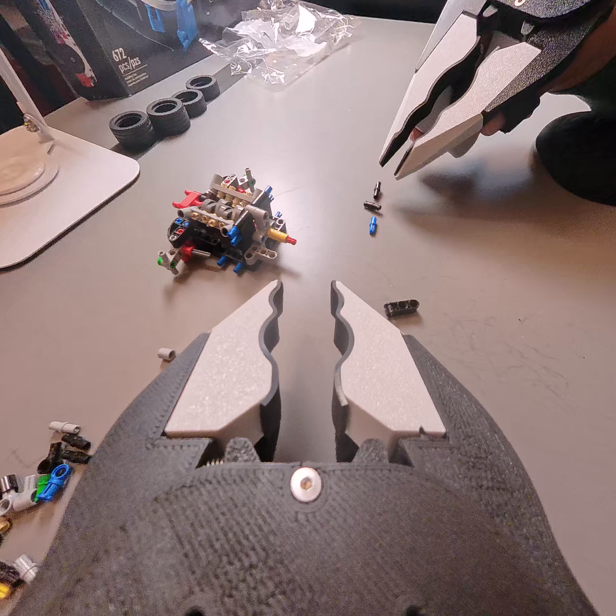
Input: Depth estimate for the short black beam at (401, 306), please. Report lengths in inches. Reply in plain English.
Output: From the lens, the short black beam at (401, 306) is about 7.3in away.
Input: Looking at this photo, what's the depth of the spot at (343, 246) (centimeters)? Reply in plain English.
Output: The estimated depth of the spot at (343, 246) from the camera is 22.0cm.
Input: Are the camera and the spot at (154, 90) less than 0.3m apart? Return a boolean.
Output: False
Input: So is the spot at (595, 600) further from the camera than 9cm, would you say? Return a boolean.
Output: True
